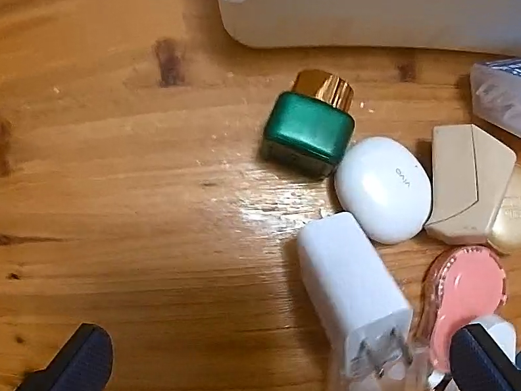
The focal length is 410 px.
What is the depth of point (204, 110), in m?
0.206
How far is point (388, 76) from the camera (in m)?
0.217
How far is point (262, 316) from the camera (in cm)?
19.7
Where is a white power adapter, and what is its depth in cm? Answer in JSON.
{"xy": [362, 308], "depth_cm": 13.8}
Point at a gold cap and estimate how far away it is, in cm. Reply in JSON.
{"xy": [322, 85], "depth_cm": 18.0}
